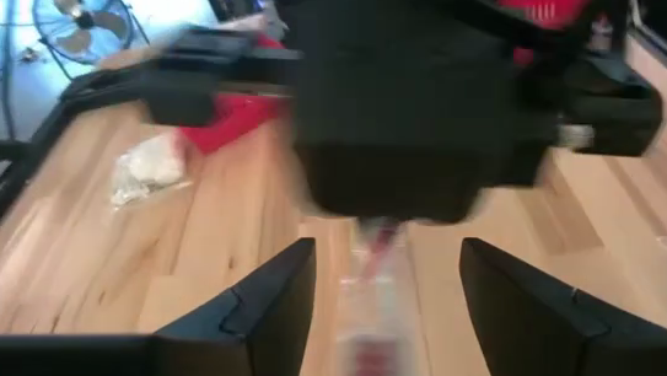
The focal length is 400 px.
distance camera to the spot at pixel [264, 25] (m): 0.585
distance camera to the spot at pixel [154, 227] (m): 0.394
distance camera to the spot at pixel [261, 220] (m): 0.362
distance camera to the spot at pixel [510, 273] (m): 0.080
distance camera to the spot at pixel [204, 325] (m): 0.062
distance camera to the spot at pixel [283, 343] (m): 0.073
